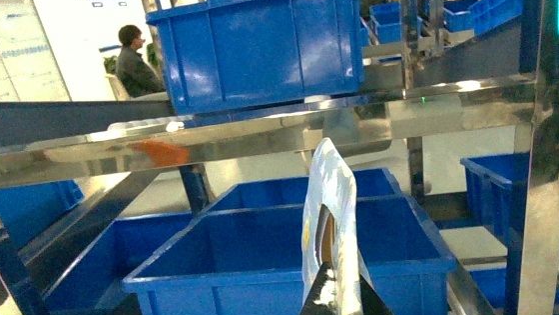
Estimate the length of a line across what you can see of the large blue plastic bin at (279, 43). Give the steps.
True size ≈ 32.6 cm
Opposite edges: (165, 61), (359, 32)
Apparent size = √((359 − 165)² + (61 − 32)²) = 196 px
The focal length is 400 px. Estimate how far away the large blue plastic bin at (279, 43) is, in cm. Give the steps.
Depth = focal length × true size ÷ apparent size = 400 × 32.6 ÷ 196 = 66.5 cm
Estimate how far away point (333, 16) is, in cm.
62.1
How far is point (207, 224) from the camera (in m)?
0.905
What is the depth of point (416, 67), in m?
0.962
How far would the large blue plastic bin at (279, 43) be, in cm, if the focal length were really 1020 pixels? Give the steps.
Depth = focal length × true size ÷ apparent size = 1020 × 32.6 ÷ 196 = 169.7 cm
